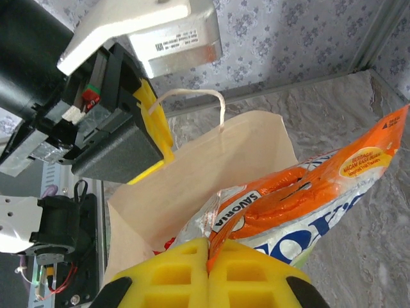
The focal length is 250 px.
Input: Which is closer: the surface at [101, 129], the surface at [13, 255]?
Output: surface at [101, 129]
Input: how much farther is the surface at [293, 129] compared to the surface at [74, 14]
Answer in inches. Number only.
Output: 5.7
Input: Which object lies further away from the lens, the surface at [71, 26] or the surface at [193, 44]?
Output: surface at [71, 26]
